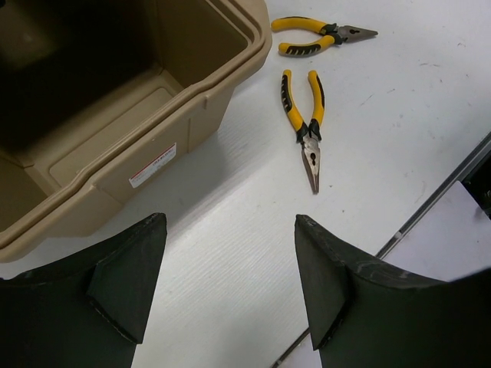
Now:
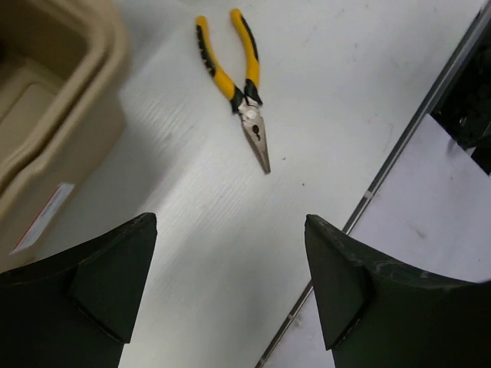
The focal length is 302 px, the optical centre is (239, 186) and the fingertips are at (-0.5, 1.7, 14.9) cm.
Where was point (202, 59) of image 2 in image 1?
[282, 97]
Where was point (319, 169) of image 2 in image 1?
[358, 202]
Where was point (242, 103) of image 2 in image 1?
[306, 135]
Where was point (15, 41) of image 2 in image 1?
[164, 55]
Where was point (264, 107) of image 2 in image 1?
[322, 142]
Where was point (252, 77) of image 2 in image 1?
[317, 117]
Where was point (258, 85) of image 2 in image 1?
[320, 125]
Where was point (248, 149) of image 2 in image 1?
[304, 170]
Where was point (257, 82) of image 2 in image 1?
[320, 122]
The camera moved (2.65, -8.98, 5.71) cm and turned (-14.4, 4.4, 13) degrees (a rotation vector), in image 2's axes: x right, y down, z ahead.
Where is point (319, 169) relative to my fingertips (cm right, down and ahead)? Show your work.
Match in image 1: (358, 202)
Lens distortion: small
Without the rotation = (358, 202) rotated by (14.4, -4.4, -13) degrees = (327, 102)
Disparity in y = 102 - 169 = -67 px
Pixels from centre = 102 - 186 = -84 px
Depth = (focal length × move down - pixels from centre × move ahead) / disparity = (302 × (-8.98) - (-84) × 5.71) / (-67) = (-2711.96 - (-479.64)) / (-67) = -2232.32 / (-67) = 33.3 cm
Right of the camera = (x - centre x) × depth / focal length = (319 - 239) × 33.3 / 302 = 8.8 cm
Down from the camera = (y - centre y) × depth / focal length = (169 - 186) × 33.3 / 302 = -1.9 cm
From the fingertips = (right, down, depth) - fingertips = (8.8, -1.9, 33.3) - (-0.5, 1.7, 14.9) = (9.3, -3.6, 18.4) cm
Between the fingers? no
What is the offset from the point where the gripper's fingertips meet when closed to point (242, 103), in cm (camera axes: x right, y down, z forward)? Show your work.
Match in image 1: (306, 135)
Lens distortion: small
Without the rotation = (306, 135) rotated by (14.4, -4.4, -13) degrees = (264, 41)
Disparity in y = 41 - 103 = -62 px
Pixels from centre = 41 - 186 = -145 px
Depth = (focal length × move down - pixels from centre × move ahead) / disparity = (302 × (-8.98) - (-145) × 5.71) / (-62) = (-2711.96 - (-827.95)) / (-62) = -1884.01 / (-62) = 30.4 cm
Right of the camera = (x - centre x) × depth / focal length = (242 - 239) × 30.4 / 302 = 0.3 cm
Down from the camera = (y - centre y) × depth / focal length = (103 - 186) × 30.4 / 302 = -8.4 cm
From the fingertips = (right, down, depth) - fingertips = (0.3, -8.4, 30.4) - (-0.5, 1.7, 14.9) = (0.8, -10.1, 15.5) cm
Between the fingers? no
